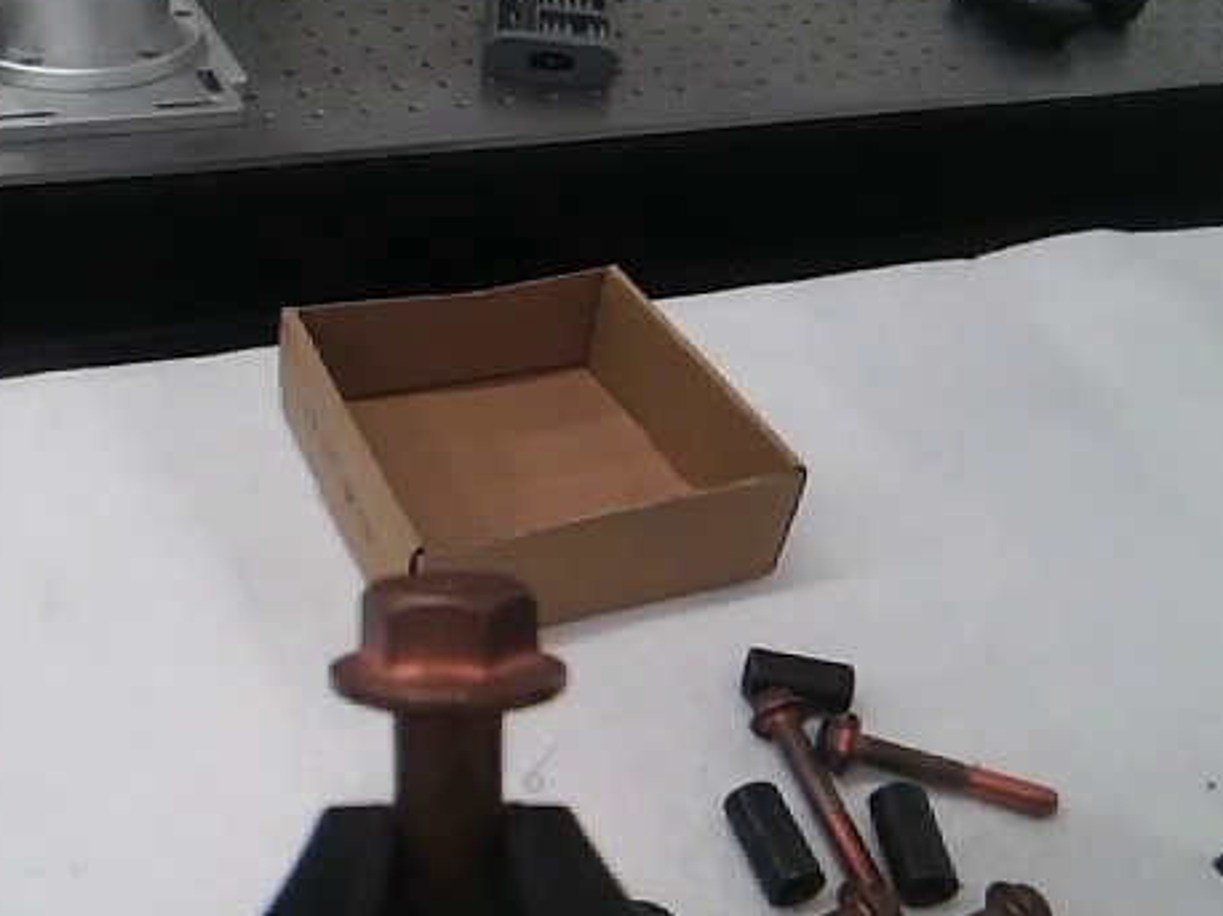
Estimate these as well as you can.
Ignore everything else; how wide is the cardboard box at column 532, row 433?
16.2 centimetres.
